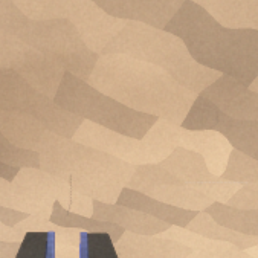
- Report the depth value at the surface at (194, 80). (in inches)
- 4.2 inches
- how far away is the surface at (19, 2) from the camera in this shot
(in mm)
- 89 millimetres
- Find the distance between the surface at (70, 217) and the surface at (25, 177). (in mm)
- 26 millimetres
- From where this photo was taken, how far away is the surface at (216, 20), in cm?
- 10.0 centimetres
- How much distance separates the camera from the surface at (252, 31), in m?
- 0.102 metres
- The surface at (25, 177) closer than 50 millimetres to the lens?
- no
